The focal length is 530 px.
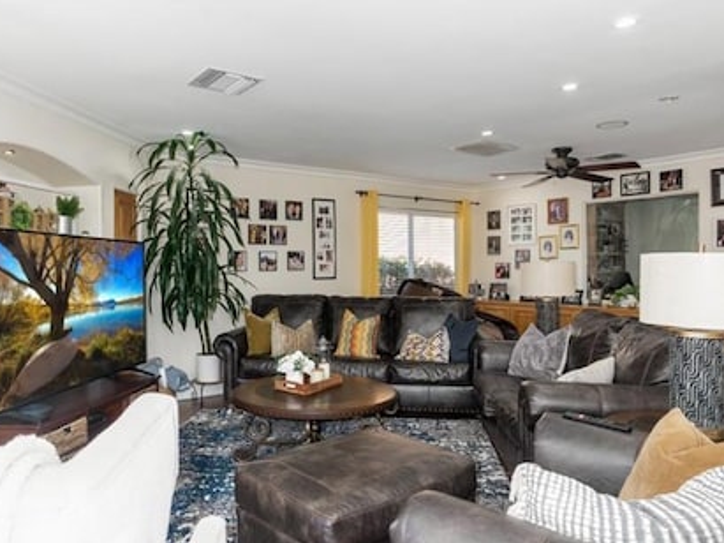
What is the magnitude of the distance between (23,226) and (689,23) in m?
4.11

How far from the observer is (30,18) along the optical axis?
2.24 meters

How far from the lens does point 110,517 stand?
575 millimetres

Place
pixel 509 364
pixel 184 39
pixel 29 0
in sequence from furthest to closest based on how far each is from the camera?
pixel 509 364, pixel 184 39, pixel 29 0

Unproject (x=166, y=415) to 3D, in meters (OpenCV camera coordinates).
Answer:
(-0.31, 0.23, 0.80)

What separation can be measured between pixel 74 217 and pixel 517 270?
5426mm

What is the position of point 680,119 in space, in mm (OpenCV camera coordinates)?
(2441, -1178, 4339)

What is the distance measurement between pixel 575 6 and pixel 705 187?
4207mm

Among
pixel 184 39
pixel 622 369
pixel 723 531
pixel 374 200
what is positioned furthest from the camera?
pixel 374 200

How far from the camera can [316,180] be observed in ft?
20.3

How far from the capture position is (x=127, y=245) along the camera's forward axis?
379 cm

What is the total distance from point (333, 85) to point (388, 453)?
221 cm

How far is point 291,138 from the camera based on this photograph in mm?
4632

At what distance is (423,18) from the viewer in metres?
2.41

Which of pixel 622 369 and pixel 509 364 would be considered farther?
pixel 509 364

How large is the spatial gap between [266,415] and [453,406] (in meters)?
1.78

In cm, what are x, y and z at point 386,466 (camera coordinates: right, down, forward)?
(9, 77, 210)

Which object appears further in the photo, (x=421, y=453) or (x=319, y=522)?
(x=421, y=453)

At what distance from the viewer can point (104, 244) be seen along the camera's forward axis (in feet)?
11.4

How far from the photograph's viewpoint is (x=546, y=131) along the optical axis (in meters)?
4.58

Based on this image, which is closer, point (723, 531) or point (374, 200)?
point (723, 531)

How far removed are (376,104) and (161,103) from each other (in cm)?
149

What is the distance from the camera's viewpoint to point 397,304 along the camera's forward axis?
5.13 m
